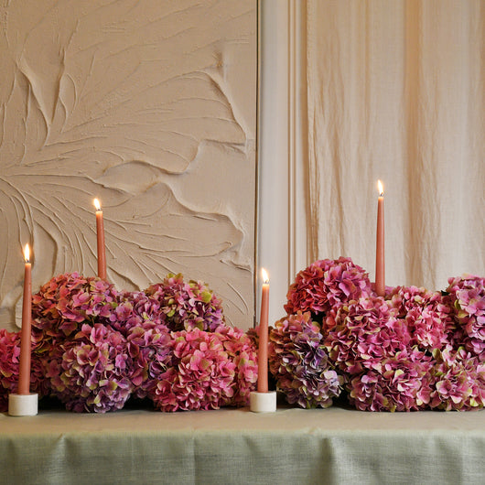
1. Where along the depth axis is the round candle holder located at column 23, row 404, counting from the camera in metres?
approximately 1.84 m
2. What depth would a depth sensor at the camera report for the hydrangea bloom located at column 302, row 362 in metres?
approximately 1.90 m
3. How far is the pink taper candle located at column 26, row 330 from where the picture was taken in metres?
approximately 1.86 m
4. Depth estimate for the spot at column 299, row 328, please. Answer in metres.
approximately 1.93 m
